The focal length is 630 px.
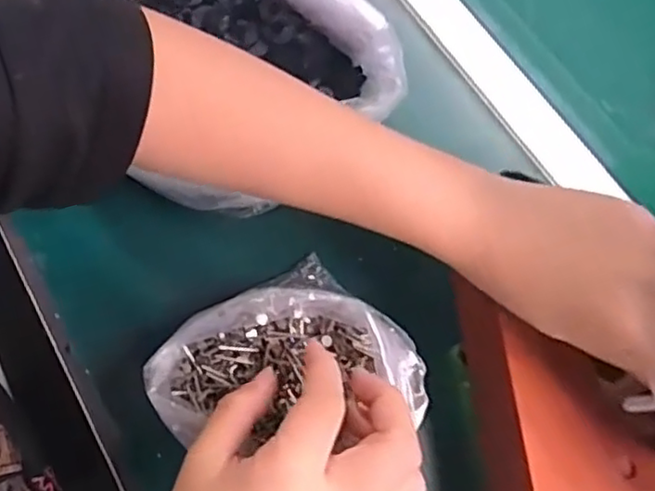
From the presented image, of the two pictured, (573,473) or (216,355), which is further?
(573,473)

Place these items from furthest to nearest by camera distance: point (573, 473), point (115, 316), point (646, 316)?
point (115, 316)
point (573, 473)
point (646, 316)

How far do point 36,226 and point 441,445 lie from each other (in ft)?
0.914

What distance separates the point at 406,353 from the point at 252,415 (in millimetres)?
76

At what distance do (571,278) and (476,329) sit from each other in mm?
117

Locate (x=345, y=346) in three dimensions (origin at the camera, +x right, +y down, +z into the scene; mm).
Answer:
(4, 47, 321)

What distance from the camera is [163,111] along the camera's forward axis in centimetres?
26.3

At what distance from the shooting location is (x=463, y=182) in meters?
0.312

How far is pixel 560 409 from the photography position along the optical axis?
36.4 cm

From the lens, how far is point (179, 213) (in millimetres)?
394

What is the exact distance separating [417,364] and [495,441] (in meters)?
0.113

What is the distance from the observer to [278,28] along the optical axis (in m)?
0.393

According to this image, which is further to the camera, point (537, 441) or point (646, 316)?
point (537, 441)

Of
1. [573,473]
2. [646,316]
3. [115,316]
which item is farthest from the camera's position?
[115,316]

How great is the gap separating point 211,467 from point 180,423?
4.5cm

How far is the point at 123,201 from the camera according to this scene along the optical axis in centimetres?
37.5

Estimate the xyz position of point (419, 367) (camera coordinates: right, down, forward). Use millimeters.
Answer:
(37, 53, 312)

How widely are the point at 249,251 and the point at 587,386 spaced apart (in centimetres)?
19.3

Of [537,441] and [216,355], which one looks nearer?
[216,355]

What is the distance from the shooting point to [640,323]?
0.303 m

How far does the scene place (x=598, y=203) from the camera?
327mm

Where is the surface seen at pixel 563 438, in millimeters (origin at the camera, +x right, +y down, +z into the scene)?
(108, 92, 360)

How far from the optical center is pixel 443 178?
12.19 inches
